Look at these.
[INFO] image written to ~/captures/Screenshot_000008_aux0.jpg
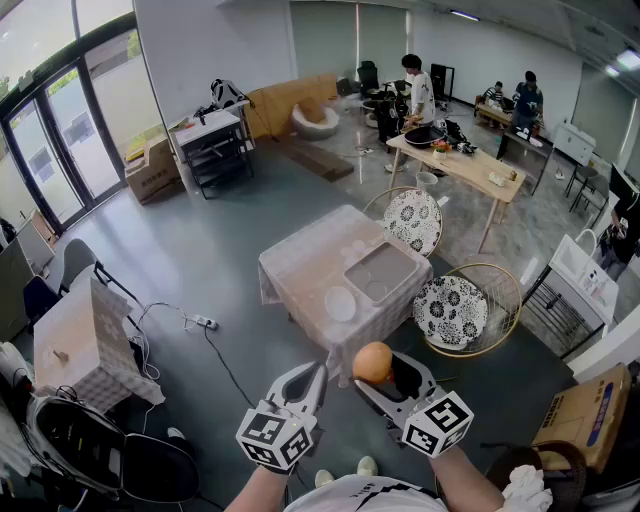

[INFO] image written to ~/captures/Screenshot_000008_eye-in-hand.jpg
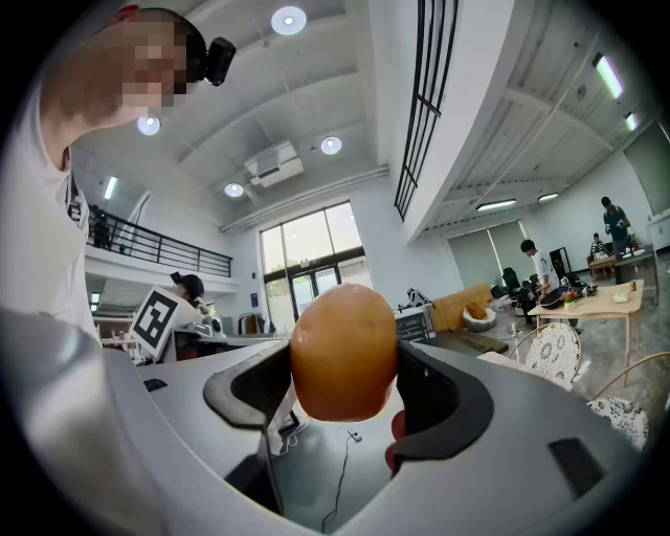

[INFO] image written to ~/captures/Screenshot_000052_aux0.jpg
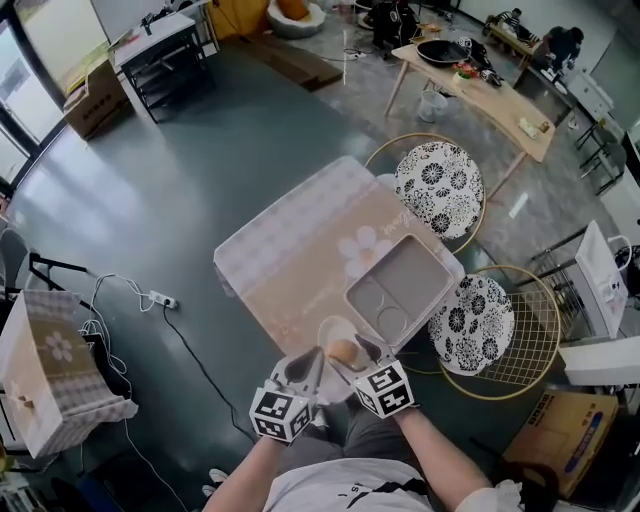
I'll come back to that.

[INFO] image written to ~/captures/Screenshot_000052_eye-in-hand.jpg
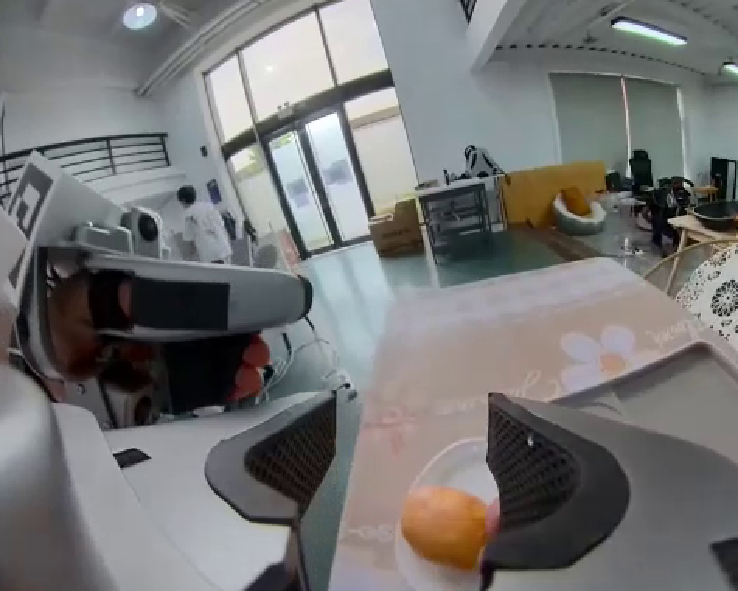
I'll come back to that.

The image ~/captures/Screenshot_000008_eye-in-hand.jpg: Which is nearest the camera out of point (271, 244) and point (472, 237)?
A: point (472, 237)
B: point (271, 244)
A
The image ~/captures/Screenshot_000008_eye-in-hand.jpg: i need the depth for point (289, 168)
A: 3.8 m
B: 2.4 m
A
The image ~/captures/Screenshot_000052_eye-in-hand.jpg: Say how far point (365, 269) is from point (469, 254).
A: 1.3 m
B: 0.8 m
A
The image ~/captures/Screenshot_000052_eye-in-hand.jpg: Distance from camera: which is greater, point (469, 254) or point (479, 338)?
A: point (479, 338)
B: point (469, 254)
B
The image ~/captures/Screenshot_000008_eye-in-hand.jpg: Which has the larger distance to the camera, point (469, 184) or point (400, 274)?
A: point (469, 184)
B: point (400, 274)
B
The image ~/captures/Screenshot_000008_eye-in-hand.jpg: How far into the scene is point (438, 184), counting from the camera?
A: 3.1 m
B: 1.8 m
B
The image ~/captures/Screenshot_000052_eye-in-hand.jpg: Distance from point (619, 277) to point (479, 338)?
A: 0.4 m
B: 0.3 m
A
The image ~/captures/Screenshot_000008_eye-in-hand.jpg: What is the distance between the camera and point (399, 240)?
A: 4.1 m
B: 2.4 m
A
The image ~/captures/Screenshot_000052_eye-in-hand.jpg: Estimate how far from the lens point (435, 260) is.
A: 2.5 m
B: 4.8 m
A
